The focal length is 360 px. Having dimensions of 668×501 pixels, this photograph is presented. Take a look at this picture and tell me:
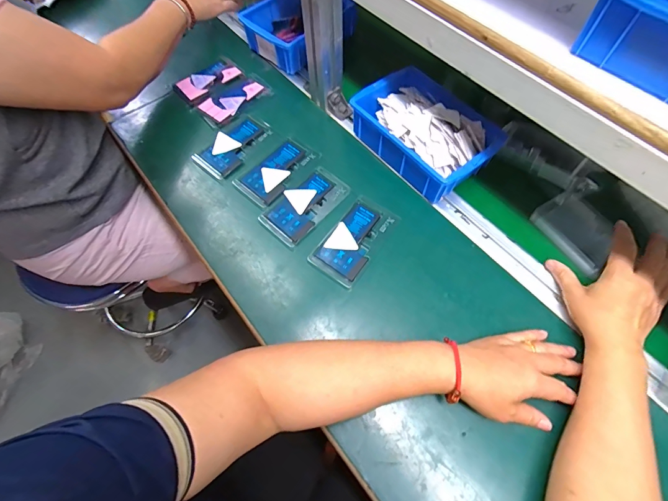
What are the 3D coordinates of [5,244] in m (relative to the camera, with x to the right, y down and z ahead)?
(-0.534, -0.011, 0.588)

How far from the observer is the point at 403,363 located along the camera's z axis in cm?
36.9

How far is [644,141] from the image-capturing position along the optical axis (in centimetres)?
29.0

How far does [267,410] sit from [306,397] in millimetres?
38

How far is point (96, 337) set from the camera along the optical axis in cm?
118.4

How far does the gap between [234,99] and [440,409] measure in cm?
55.3

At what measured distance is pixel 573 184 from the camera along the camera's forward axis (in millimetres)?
481

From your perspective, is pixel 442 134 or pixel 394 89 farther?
pixel 394 89

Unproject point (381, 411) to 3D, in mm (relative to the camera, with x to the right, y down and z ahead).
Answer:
(53, 177, 405)

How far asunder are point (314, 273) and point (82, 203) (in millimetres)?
416

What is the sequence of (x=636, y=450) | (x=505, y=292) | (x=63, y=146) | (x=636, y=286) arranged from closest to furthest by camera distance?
(x=636, y=450) → (x=636, y=286) → (x=505, y=292) → (x=63, y=146)

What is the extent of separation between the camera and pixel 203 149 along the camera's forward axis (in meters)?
0.558

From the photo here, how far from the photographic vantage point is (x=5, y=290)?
3.904ft

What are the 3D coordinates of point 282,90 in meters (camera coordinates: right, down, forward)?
(-0.091, -0.283, 0.617)

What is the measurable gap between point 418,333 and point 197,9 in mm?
661

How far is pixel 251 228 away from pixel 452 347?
0.300 meters

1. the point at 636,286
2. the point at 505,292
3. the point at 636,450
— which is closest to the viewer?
the point at 636,450

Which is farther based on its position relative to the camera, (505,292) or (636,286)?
(505,292)

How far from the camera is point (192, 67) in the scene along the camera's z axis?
67.6 cm

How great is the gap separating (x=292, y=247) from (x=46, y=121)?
1.261ft

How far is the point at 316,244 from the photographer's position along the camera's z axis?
19.22 inches

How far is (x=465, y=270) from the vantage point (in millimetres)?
472
